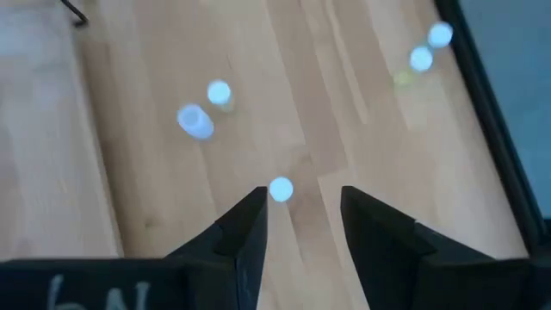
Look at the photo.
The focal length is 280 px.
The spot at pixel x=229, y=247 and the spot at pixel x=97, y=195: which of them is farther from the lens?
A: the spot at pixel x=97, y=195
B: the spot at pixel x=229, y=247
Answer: A: the spot at pixel x=97, y=195
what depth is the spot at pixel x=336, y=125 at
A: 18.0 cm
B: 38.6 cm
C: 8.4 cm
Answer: B: 38.6 cm
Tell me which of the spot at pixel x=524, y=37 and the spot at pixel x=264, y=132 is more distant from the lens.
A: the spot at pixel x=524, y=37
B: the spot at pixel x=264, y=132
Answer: A: the spot at pixel x=524, y=37
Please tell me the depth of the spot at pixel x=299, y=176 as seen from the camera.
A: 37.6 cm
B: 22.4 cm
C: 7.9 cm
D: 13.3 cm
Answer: A: 37.6 cm
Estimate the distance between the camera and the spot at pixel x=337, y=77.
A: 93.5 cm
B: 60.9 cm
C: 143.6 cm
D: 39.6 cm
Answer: D: 39.6 cm
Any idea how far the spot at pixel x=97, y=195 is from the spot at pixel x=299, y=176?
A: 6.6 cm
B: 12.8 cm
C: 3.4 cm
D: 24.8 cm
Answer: D: 24.8 cm
